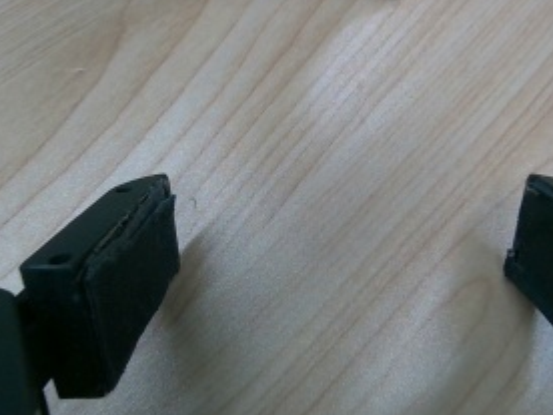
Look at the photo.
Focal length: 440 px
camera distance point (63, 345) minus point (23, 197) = -1.9 inches
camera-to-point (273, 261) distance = 4.0 inches
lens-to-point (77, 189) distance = 4.5 inches
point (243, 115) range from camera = 4.7 inches
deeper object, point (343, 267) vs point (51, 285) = point (343, 267)
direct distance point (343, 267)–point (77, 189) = 2.8 inches
